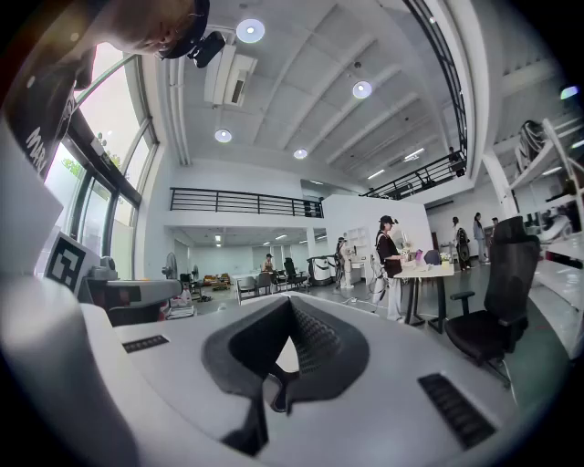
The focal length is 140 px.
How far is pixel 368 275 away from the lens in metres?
3.87

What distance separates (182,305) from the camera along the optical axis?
2.90m

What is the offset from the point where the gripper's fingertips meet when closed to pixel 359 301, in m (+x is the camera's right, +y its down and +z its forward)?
(1.448, 1.511, 2.535)

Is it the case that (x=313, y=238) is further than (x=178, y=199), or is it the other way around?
(x=313, y=238)

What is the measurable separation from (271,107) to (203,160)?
3.11m

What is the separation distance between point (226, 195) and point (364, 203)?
187.33 inches

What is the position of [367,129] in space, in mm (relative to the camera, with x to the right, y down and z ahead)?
(3054, -4118, 4527)

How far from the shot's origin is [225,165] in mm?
4685

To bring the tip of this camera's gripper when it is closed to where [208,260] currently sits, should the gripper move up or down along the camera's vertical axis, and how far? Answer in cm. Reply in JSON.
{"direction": "down", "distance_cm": 151.4}

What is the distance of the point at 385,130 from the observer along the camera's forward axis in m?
4.46

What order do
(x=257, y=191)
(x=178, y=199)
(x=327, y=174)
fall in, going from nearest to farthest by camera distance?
(x=178, y=199) → (x=257, y=191) → (x=327, y=174)

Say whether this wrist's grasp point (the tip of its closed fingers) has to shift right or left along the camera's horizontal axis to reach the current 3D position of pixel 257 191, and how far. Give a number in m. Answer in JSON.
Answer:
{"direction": "left", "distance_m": 1.347}

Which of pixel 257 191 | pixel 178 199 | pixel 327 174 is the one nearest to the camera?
pixel 178 199

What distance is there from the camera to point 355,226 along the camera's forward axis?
4.62m

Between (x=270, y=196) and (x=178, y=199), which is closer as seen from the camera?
(x=178, y=199)

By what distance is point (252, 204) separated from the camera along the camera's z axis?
15.961ft

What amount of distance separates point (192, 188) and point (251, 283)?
3628 mm

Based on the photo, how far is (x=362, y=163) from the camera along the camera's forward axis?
6.62 metres

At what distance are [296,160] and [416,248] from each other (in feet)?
19.68

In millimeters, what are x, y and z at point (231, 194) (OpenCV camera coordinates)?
(-2182, -1247, 4558)

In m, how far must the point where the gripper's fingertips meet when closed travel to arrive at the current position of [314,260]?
4.76

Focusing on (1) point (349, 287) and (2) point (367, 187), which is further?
(2) point (367, 187)

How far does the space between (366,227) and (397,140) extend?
468.8 cm

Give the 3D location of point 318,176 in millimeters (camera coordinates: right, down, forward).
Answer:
(1293, -2768, 6797)

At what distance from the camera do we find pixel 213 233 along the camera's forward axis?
195.82 inches

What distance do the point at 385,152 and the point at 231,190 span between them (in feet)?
24.11

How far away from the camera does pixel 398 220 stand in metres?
3.38
